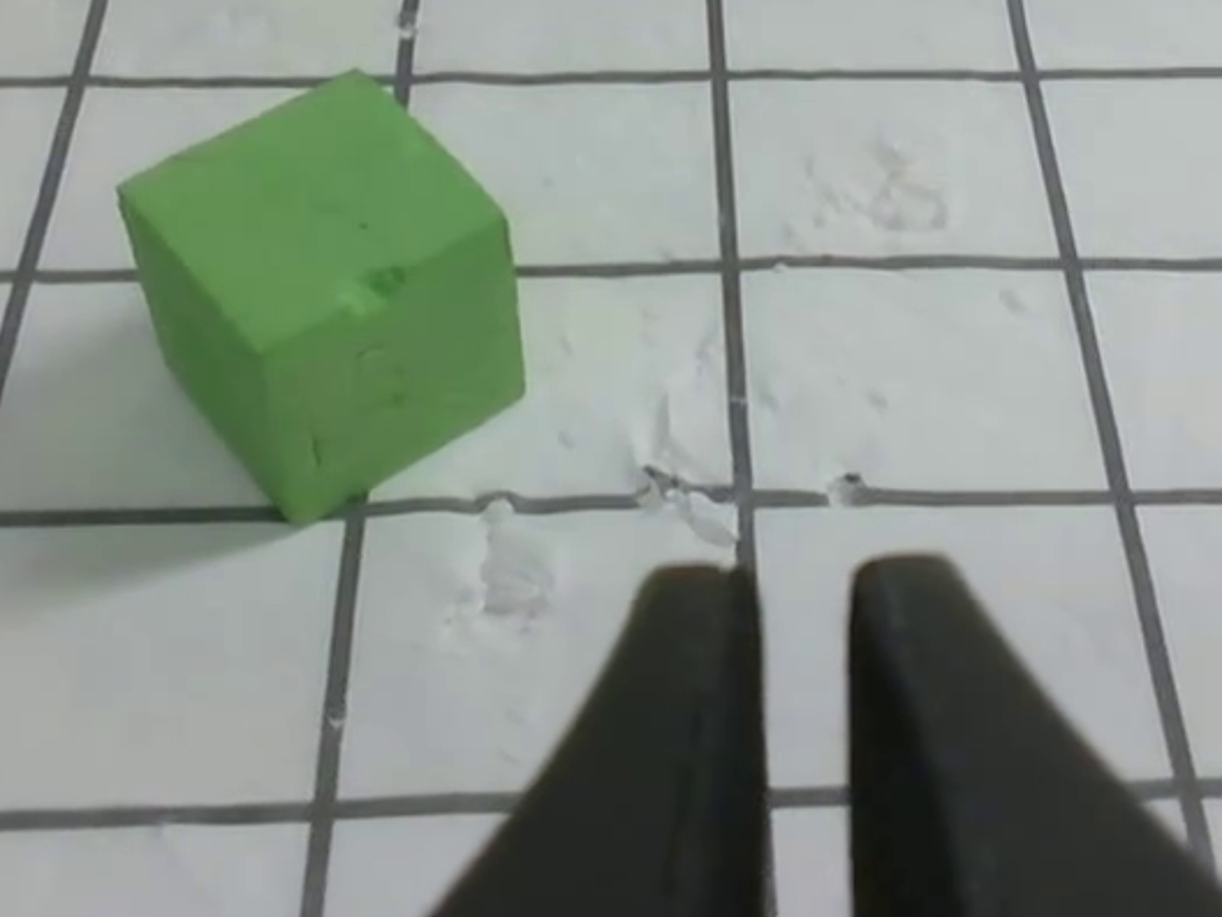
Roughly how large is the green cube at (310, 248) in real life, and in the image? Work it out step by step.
Physical size ~ 4.8 cm
Endpoints: (237, 126), (434, 453)
Apparent size = sqrt((434 - 237)**2 + (453 - 126)**2) = 382 px
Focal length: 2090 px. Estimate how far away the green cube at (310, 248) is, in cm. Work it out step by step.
Depth = focal length * physical size / apparent size = 2090 * 4.8 / 382 = 26.3 cm
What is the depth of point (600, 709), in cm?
9.7
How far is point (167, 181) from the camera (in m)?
0.25
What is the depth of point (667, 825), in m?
0.09
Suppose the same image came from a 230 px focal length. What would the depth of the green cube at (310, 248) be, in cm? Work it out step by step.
Depth = focal length * physical size / apparent size = 230 * 4.8 / 382 = 2.9 cm
